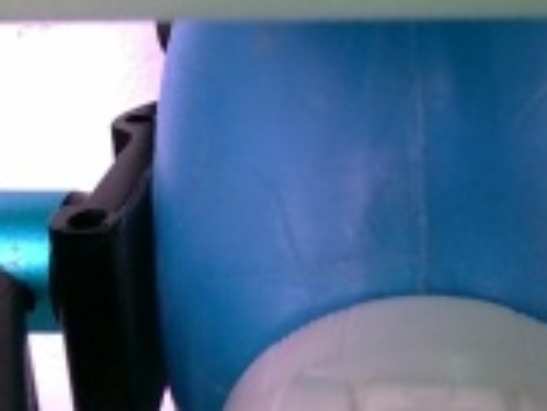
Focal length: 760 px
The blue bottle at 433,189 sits 7.1 centimetres from the camera.
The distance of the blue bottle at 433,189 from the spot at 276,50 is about 2.1 centimetres.
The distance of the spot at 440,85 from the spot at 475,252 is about 1.6 centimetres.
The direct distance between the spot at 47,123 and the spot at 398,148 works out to 23.6 centimetres.
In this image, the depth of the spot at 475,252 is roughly 7.0 centimetres.
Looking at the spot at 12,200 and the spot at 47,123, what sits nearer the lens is the spot at 12,200.
